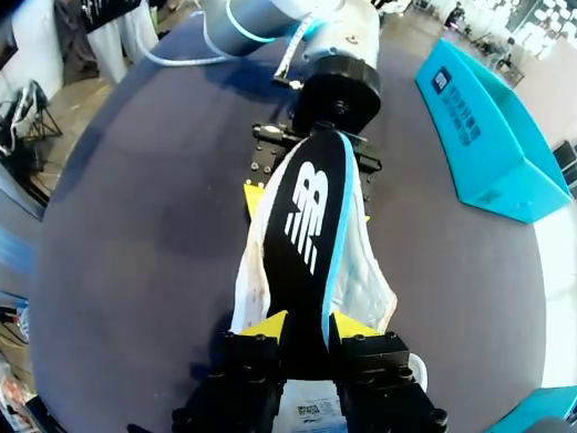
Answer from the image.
The z-distance from the camera to the black insole at pixel (306,222) is twelve centimetres.
The z-distance from the camera to pixel (432,130) is thirty-six centimetres.
Pixel (390,229) appears at a camera distance of twenty-six centimetres.
Pixel (329,208) sits eleven centimetres from the camera.
Between pixel (440,129) and pixel (145,375), the lens is nearest to pixel (145,375).
Pixel (329,129) sits twenty-one centimetres from the camera.
